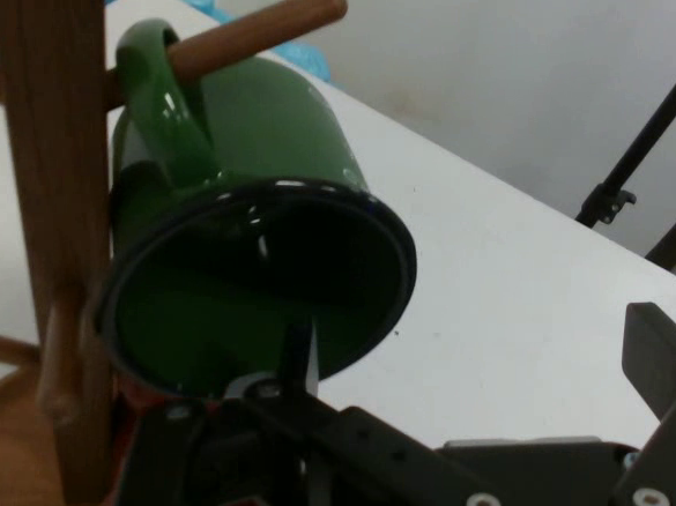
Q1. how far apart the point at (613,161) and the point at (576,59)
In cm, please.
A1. 16.8 cm

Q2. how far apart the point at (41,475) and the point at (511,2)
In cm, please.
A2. 82.2 cm

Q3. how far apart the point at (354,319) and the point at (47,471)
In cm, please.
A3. 21.4 cm

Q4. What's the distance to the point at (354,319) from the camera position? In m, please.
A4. 0.226 m

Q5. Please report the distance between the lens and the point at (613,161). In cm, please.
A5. 102.2 cm

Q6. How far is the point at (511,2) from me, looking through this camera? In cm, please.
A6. 93.2 cm

